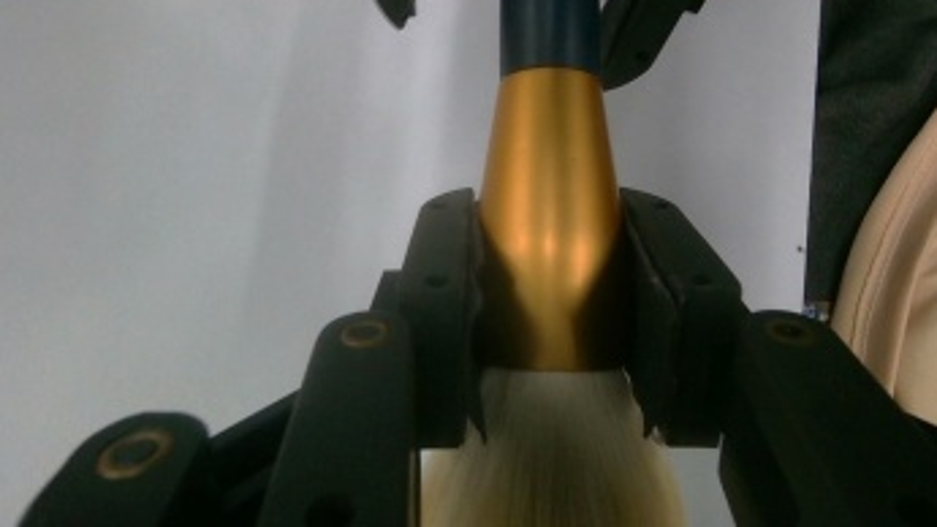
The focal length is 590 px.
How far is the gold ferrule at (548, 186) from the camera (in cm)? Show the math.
Physical size ≈ 3.9 cm
Edge pixels: (546, 68), (553, 367)
Apparent size = √((553 − 546)² + (367 − 68)²) = 299 px
Depth = focal length × physical size / apparent size = 590 × 3.9 / 299 = 7.7 cm
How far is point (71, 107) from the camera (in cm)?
15.8
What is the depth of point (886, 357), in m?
0.229
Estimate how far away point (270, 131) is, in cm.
16.7
